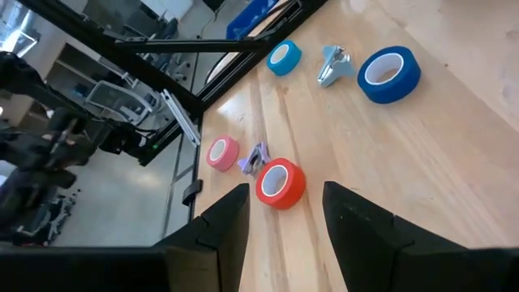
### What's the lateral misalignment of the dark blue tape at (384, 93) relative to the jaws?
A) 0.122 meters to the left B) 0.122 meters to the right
B

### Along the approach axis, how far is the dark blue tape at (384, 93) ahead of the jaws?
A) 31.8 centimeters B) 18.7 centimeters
B

